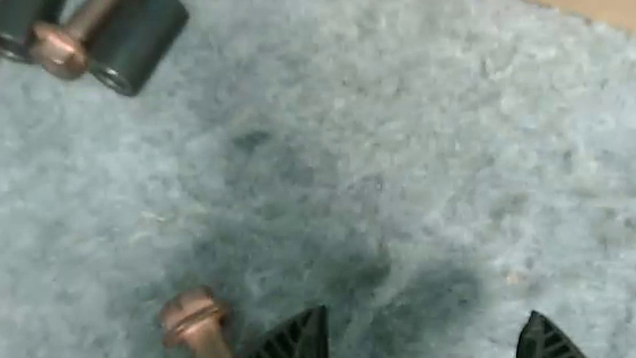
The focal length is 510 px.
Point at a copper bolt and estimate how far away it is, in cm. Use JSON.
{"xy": [191, 316], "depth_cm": 13.4}
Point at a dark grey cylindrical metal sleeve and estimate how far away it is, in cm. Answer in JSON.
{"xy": [136, 35], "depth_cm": 16.1}
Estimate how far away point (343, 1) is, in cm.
18.1
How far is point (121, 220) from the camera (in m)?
0.157
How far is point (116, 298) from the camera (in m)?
0.150
